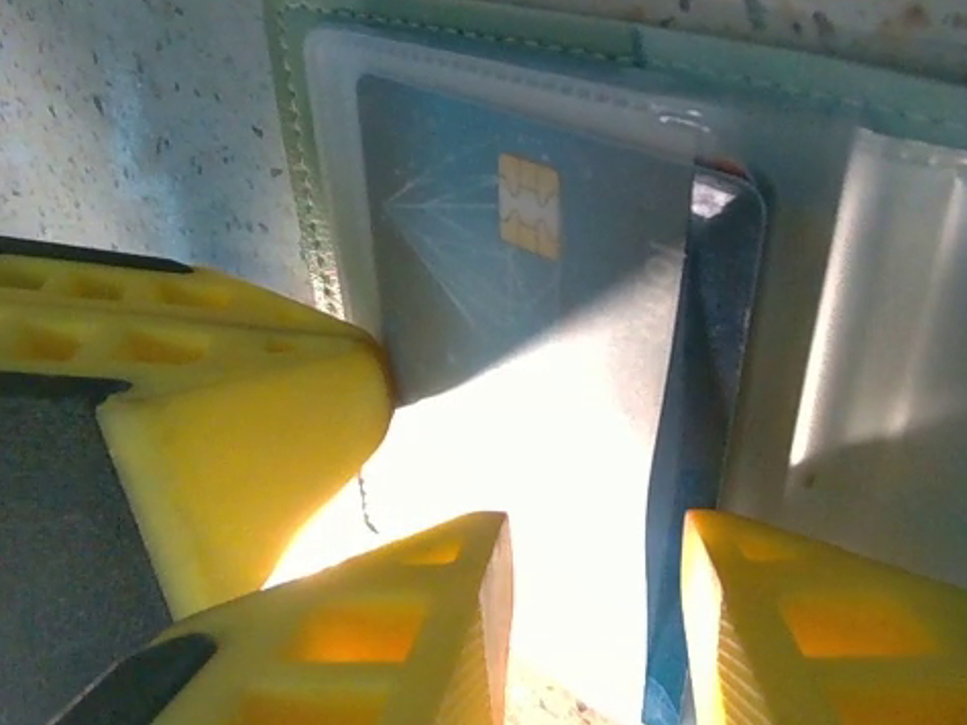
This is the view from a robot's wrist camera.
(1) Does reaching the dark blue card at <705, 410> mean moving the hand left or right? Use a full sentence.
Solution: With respect to the fingers, the dark blue card at <705, 410> is located on the right.
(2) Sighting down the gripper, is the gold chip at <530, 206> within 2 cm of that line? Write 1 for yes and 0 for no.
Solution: 0
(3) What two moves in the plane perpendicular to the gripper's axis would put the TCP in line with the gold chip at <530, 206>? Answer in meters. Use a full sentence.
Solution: In the gripper frame, pointing the fingers straight at the gold chip at <530, 206> calls for a shift of 0.008 m left and 0.036 m up.
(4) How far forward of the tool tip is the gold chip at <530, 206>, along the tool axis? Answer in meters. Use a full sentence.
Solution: Depth-wise, along the approach, the gold chip at <530, 206> lies in front of the fingers by 0.017 m.
